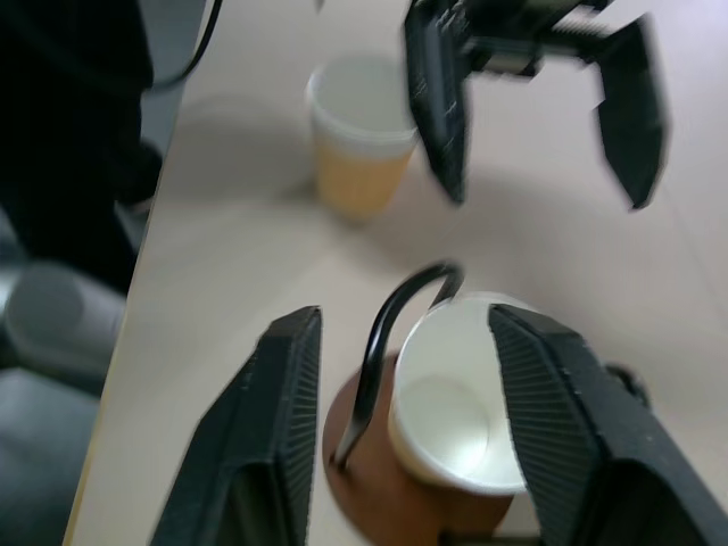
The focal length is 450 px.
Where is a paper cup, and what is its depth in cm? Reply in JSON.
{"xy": [367, 96], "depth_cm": 26.9}
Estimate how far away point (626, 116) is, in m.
0.173
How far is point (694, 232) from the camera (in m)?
0.341
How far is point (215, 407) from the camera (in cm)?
6.7
